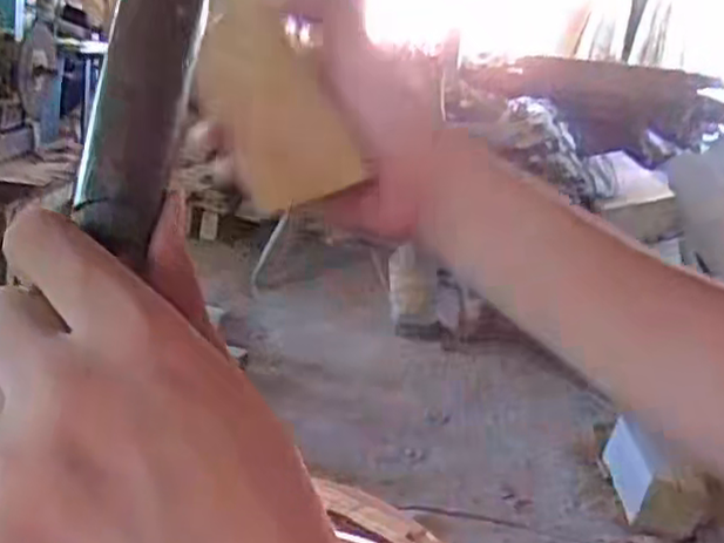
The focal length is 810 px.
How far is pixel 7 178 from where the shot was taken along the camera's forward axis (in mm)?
1273

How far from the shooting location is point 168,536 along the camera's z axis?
0.17 metres

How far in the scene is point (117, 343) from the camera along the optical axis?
0.18 m

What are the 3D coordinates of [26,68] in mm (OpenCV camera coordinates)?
(-593, -358, 1376)

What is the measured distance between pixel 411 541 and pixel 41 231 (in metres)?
0.62

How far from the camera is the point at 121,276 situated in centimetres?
19.9

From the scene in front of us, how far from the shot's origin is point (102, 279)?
0.19m

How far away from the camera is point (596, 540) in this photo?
1.69 m

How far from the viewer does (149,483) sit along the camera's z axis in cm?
17.4

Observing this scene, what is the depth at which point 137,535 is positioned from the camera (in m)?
0.17

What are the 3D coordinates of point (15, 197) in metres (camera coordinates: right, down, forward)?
(-0.575, -0.123, 1.302)

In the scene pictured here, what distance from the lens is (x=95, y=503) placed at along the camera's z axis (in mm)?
170

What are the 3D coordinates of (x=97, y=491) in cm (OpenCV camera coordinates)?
(-5.6, 4.6, 17.0)
